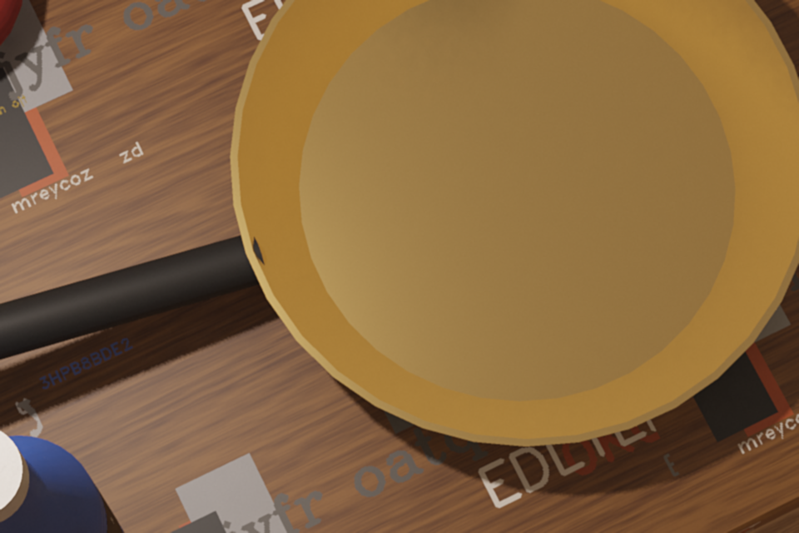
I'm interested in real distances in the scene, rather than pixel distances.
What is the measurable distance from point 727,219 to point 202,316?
0.743ft

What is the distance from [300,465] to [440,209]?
0.124 m

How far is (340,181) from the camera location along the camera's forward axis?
105.5cm

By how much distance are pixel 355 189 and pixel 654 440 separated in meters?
0.165

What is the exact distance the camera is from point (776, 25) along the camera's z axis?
3.541ft

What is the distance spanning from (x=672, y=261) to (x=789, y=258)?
0.059m

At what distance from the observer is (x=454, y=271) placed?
3.428 ft

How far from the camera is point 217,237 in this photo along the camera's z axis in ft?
3.451

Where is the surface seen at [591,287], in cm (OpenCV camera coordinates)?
(8.1, 0.9, 104.4)

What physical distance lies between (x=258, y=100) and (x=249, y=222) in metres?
0.054

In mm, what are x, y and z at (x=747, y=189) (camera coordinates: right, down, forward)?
(147, -33, 1048)

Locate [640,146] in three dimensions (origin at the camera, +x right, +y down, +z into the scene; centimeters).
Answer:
(10.3, -5.1, 106.0)

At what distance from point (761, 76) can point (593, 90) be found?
0.241 feet

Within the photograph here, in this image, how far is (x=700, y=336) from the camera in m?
1.024

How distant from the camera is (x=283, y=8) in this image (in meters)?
1.031

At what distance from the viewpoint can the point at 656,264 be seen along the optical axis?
1.047 meters

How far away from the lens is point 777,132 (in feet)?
3.392

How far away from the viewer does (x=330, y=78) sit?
3.496 ft
